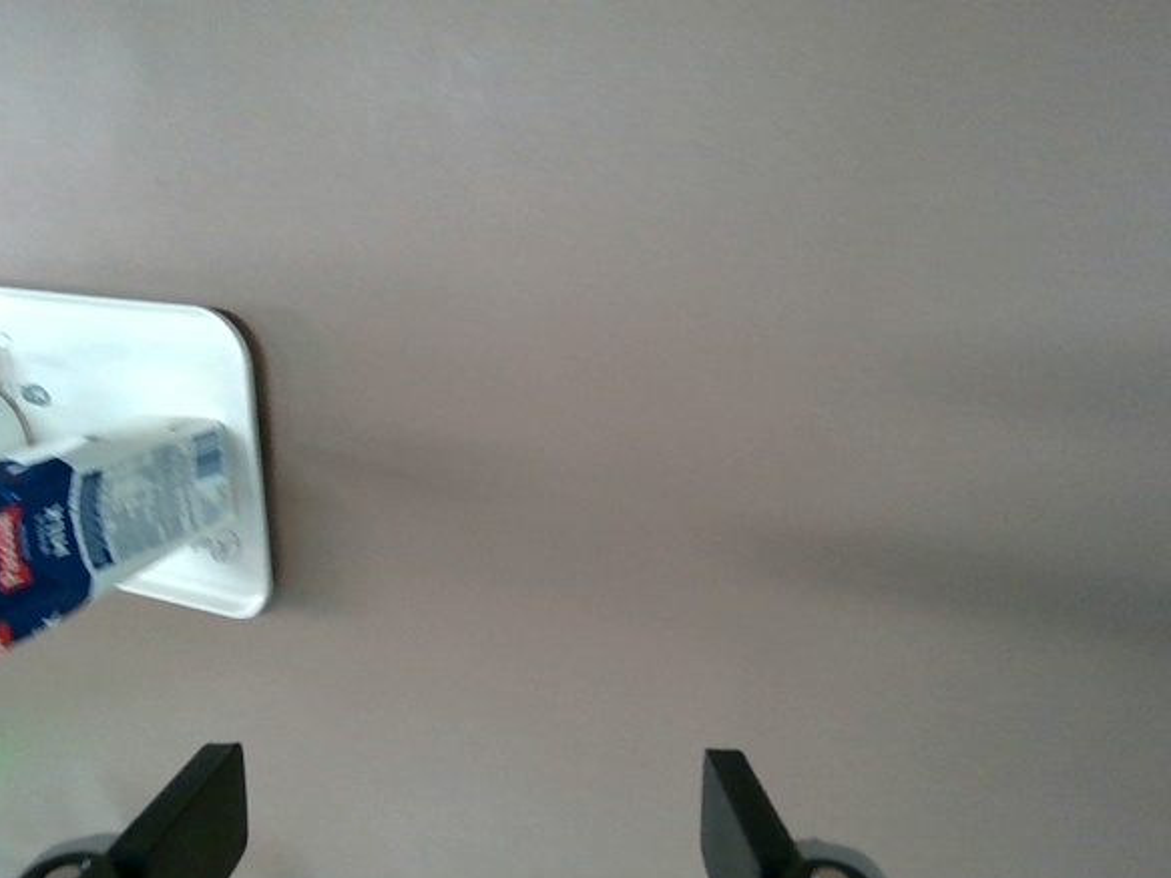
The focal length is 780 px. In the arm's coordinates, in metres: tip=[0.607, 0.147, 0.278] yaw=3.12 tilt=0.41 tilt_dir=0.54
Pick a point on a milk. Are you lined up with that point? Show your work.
Milk: pixel (67, 527)
Going straight down, the gripper lands at: (687, 436)
Gap right in the image ≈ -0.316 m
Gap up in the image ≈ -0.048 m
Image right, in the arm's axes = (cos(yaw), sin(yaw)) = (cos(3.12), sin(3.12)) = (-1.000, 0.022)
Image up, in the arm's axes = (-sin(yaw), cos(yaw)) = (-0.022, -1.000)
Move = gap right × image right + gap up × image up = -0.316 × (-1.000, 0.022) + (-0.048) × (-0.022, -1.000) = (0.317, 0.041) m
New position = tip + move = (0.607, 0.147) + (0.317, 0.041) = (0.924, 0.188) m
Length of the move = √(0.317² + 0.041²) = 0.320 m
Lined up (within 0.02 m)? 0.320 ≥ 0.02, so no
